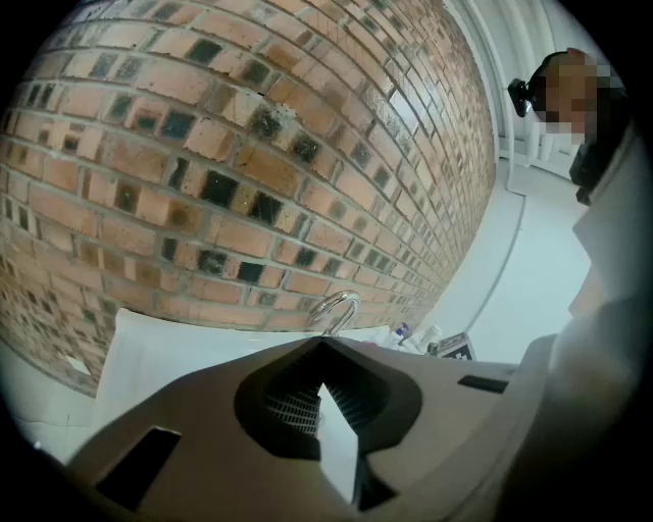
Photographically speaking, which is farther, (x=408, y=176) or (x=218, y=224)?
(x=408, y=176)

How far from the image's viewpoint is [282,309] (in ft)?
1.194

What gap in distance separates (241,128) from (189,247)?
0.659 feet

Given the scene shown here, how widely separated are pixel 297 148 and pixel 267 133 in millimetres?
53

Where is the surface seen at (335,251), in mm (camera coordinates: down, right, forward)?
(-15, 25, 357)

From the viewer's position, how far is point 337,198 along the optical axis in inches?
11.62

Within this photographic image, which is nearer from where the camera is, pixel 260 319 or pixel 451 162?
pixel 260 319

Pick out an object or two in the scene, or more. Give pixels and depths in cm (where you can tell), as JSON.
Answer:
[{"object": "white sink", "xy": [174, 352]}, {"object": "chrome gooseneck faucet", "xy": [352, 298], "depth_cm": 32.8}]

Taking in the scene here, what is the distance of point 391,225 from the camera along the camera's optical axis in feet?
1.356

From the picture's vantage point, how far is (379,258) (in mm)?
455

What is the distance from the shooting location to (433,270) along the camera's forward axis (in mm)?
786

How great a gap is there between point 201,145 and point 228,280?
0.232 m

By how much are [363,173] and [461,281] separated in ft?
5.056

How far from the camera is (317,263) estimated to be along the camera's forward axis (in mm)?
350

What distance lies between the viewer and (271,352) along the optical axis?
0.077 meters

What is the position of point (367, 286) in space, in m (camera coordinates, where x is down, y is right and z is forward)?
(0.098, 0.146, 0.501)

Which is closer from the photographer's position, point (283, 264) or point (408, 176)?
point (283, 264)

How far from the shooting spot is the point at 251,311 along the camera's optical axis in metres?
0.323
